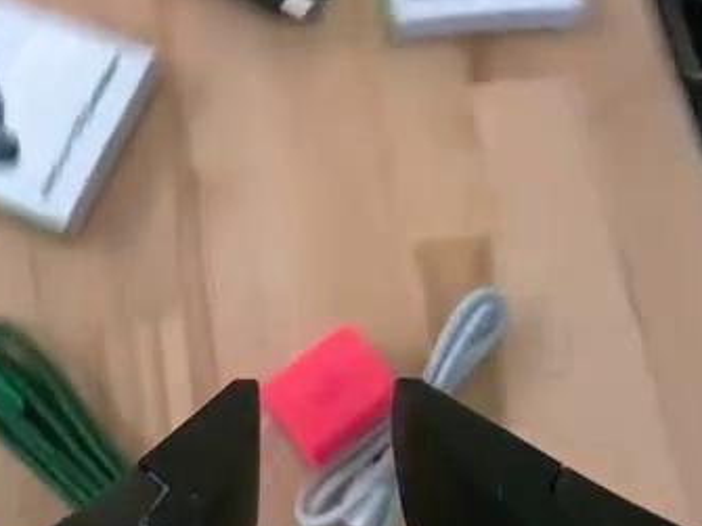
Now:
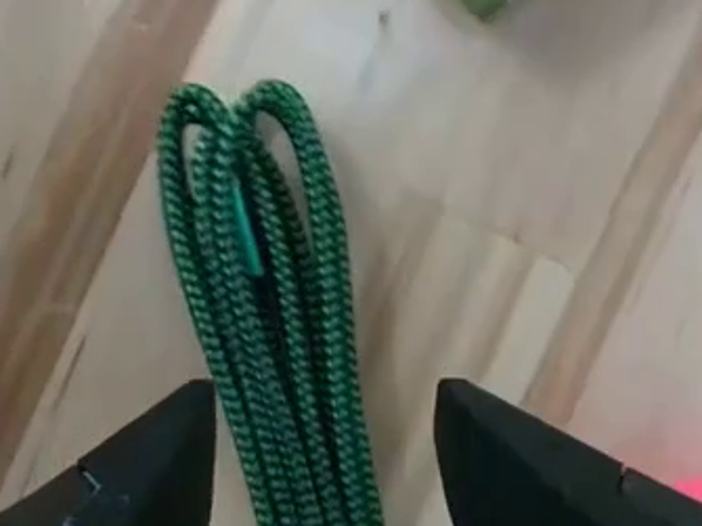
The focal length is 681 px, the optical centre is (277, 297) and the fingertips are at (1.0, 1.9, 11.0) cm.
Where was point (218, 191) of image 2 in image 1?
out of view
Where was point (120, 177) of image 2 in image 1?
out of view
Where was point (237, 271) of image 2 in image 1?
[13, 411]
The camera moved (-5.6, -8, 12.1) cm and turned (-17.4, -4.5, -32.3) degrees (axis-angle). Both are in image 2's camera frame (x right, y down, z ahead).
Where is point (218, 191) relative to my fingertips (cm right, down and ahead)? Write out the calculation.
Same point in image 1: out of view, so can't triangulate
Depth by eye ≈ 12.4 cm
Right of the camera = (x − centre x) × depth / focal length = (218 − 277) × 12.4 / 681 = -1.1 cm
Down from the camera = (y − centre y) × depth / focal length = (191 − 297) × 12.4 / 681 = -1.9 cm
Offset = (right, down, depth) − fingertips = (-1.1, -1.9, 12.4) − (1.0, 1.9, 11.0) = (-2.1, -3.8, 1.4) cm
Would the fingertips close on that exact spot? no
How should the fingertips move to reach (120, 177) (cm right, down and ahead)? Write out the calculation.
Same point in image 1: out of view, so can't triangulate
Depth by eye ≈ 13.3 cm
Right of the camera = (x − centre x) × depth / focal length = (120 − 277) × 13.3 / 681 = -3.1 cm
Down from the camera = (y − centre y) × depth / focal length = (177 − 297) × 13.3 / 681 = -2.3 cm
Offset = (right, down, depth) − fingertips = (-3.1, -2.3, 13.3) − (1.0, 1.9, 11.0) = (-4.1, -4.2, 2.3) cm
Would the fingertips close on that exact spot? no
